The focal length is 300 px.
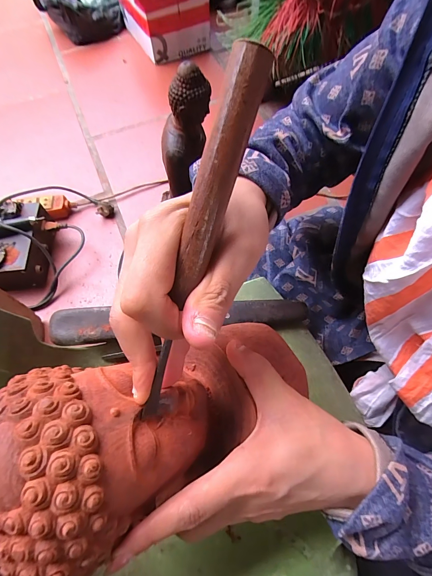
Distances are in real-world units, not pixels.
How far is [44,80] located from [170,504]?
1.16m

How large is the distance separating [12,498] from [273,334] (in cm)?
19.7

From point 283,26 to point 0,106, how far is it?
81.0 centimetres

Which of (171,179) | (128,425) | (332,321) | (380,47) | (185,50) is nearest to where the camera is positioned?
(128,425)

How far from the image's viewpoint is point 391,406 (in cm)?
31.4

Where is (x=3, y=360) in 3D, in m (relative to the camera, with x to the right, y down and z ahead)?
(-0.165, 0.057, 0.236)

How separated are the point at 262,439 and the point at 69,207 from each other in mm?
732

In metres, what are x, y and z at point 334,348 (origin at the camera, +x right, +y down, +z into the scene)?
(0.143, 0.073, 0.368)

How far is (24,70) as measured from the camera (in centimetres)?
91.8

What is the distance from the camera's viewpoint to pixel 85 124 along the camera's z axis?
877 mm

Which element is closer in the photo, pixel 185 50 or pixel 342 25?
pixel 342 25

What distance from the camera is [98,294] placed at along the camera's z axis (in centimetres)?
65.7

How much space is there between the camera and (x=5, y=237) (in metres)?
0.62

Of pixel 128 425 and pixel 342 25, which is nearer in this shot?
pixel 128 425

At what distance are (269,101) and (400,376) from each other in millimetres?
890

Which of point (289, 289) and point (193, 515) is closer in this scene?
point (193, 515)

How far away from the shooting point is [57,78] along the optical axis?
0.94 m

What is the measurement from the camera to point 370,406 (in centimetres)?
31.8

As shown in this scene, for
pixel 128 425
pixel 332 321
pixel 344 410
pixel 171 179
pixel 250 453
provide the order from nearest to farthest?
1. pixel 128 425
2. pixel 250 453
3. pixel 344 410
4. pixel 332 321
5. pixel 171 179

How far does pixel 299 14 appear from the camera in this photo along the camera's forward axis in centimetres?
69.4

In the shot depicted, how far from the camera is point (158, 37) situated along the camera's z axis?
890 millimetres

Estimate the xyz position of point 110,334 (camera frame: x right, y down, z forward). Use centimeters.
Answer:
(-11.3, 5.0, 32.6)

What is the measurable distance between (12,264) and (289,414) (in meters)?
0.62
